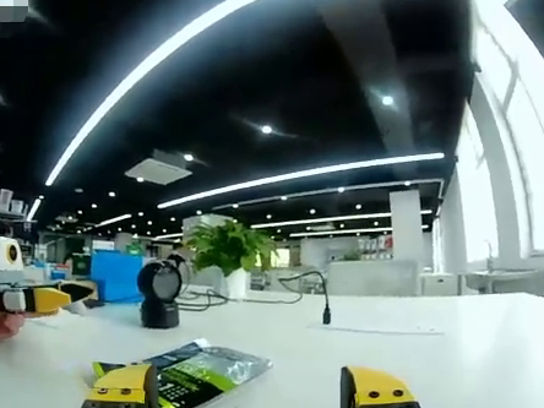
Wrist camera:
<question>which of the spot at (445, 69) and the spot at (250, 177) does the camera see from farther away</question>
<answer>spot at (250, 177)</answer>
<question>Which lies at the greater depth: the spot at (271, 295) or the spot at (196, 71)?</question>
<answer>spot at (196, 71)</answer>
<question>Estimate how far from the lens the spot at (268, 58) is. Report lengths in metres.</question>
<answer>2.39</answer>
